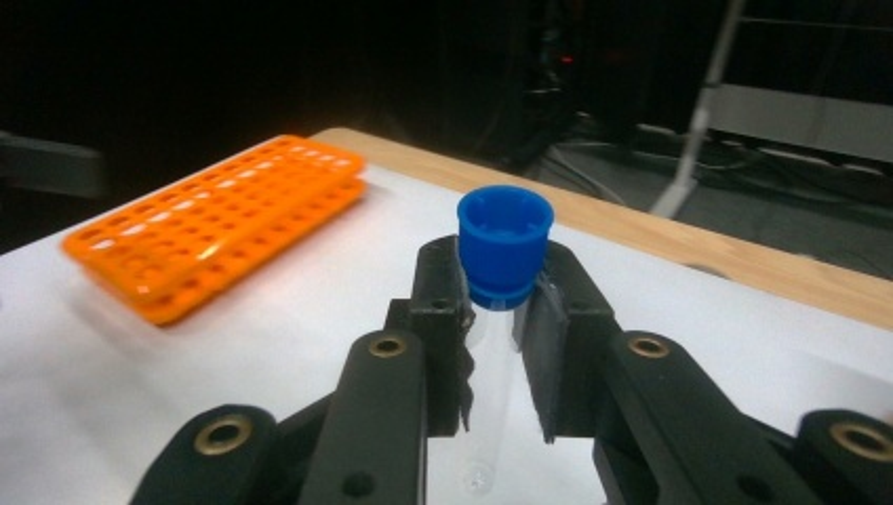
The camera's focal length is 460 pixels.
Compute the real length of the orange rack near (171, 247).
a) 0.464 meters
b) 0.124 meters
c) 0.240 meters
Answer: c) 0.240 meters
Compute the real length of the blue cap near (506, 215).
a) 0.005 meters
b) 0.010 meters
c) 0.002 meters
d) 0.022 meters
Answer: d) 0.022 meters
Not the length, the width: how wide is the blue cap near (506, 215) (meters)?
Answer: 0.015 meters
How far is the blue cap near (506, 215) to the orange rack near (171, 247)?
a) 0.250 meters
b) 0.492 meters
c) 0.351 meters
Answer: c) 0.351 meters
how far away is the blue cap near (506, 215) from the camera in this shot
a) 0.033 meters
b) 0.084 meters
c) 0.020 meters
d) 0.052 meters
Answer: b) 0.084 meters
